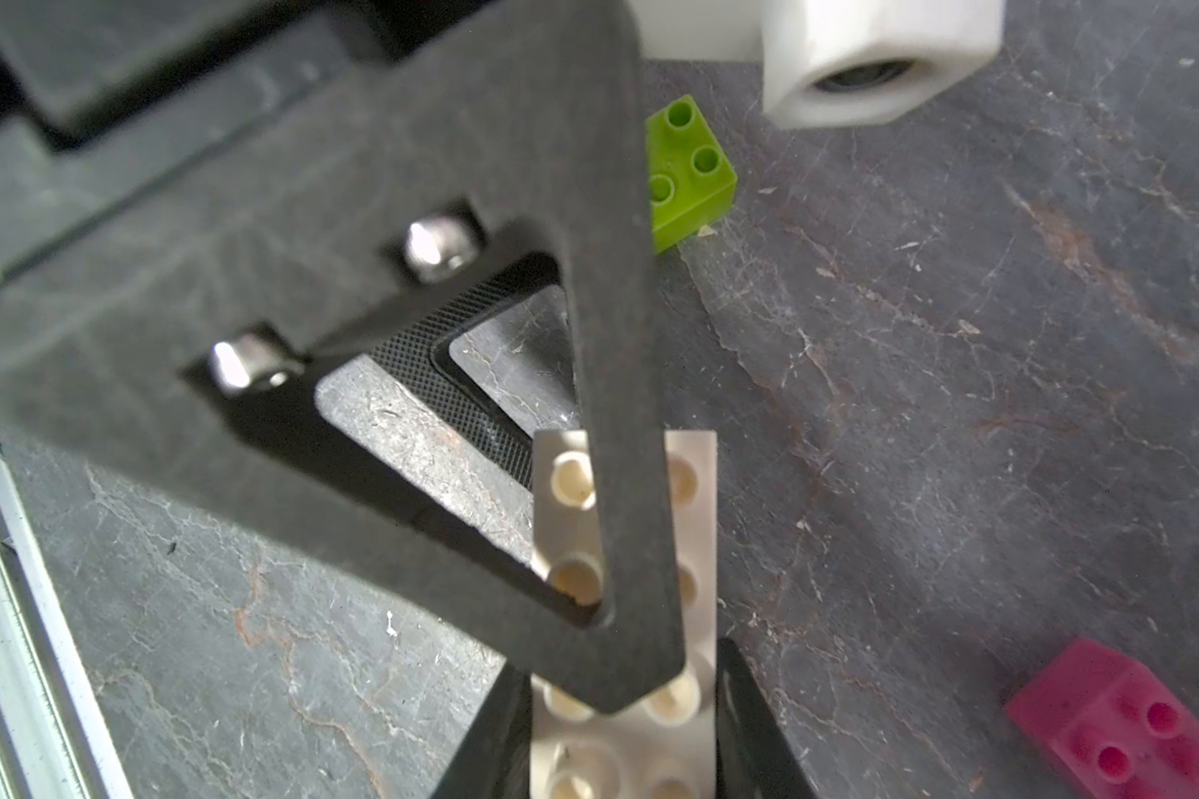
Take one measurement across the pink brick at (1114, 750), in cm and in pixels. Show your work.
True size: about 3.2 cm
Edges: (1081, 784), (1172, 693)
Size in pixels = sqrt((1172 - 1081)^2 + (784 - 693)^2) = 129 px
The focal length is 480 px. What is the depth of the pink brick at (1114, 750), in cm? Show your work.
Depth = focal length * true size / size in pixels = 480 * 3.2 / 129 = 11.9 cm
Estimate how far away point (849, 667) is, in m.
0.152
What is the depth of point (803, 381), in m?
0.160
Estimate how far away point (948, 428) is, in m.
0.154
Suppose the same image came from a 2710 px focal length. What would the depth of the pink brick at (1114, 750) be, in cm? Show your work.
Depth = focal length * true size / size in pixels = 2710 * 3.2 / 129 = 67.2 cm
